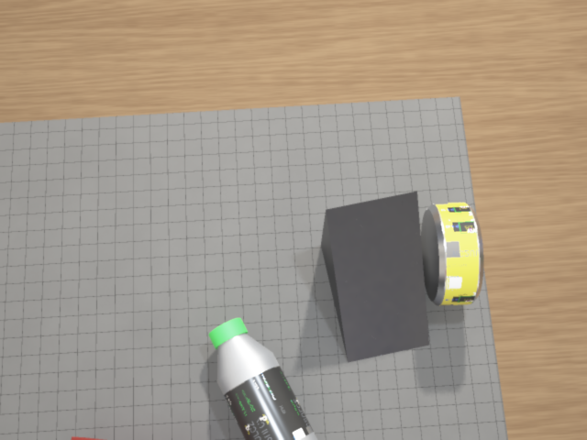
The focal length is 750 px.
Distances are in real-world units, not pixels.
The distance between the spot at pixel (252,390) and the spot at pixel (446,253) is 19 centimetres.
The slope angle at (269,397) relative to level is 15°.
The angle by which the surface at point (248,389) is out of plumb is 78°.
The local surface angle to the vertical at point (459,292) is 28°.
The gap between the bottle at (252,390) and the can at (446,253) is 14 centimetres.
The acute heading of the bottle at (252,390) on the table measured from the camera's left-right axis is 62°.
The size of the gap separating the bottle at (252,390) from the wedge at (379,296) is 6 centimetres.
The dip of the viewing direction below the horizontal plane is 73°.
